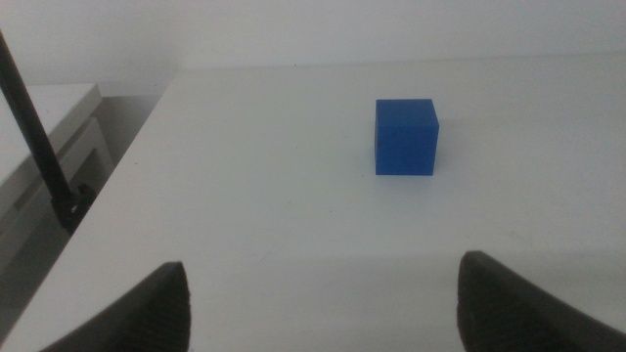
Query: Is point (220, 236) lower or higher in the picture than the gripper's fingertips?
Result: Point (220, 236) is higher in the picture.
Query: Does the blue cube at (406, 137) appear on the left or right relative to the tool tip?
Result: Right, judging by the image.
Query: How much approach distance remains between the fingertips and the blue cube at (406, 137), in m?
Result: 0.243 m from the fingertips.
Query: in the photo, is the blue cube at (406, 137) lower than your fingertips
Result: No.
